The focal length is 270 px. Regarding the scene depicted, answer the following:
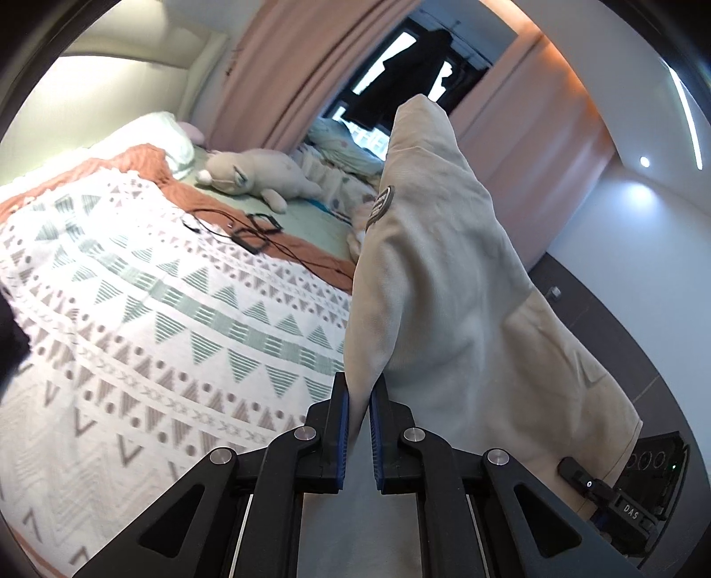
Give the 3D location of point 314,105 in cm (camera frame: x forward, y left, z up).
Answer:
(112.8, 21.6, 106.1)

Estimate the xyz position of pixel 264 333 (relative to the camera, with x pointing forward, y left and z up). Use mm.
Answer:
(552, 193, -51)

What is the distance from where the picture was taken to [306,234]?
3.489 ft

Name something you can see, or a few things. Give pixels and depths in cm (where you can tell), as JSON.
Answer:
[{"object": "patterned bedspread", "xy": [187, 311], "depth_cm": 46.5}, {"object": "plush toy", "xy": [253, 174], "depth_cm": 95.1}, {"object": "beige garment", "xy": [449, 285], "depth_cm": 12.2}, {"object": "small dark badge", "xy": [381, 206]}]

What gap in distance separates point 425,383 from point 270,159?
1221 mm

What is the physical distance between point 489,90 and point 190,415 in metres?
1.905

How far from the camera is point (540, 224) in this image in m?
1.641

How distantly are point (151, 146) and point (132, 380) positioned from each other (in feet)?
2.911

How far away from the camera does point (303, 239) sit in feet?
3.308

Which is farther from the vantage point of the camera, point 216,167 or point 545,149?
point 545,149

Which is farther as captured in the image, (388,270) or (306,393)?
(306,393)

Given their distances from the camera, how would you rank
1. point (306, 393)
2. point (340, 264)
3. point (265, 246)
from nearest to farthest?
point (306, 393), point (265, 246), point (340, 264)

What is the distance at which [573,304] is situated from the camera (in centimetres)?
148.1

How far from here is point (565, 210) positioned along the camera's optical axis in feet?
5.165

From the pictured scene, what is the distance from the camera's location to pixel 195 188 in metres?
0.816

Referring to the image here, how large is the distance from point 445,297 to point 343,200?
5.174ft

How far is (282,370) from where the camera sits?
508mm

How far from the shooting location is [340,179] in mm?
1500
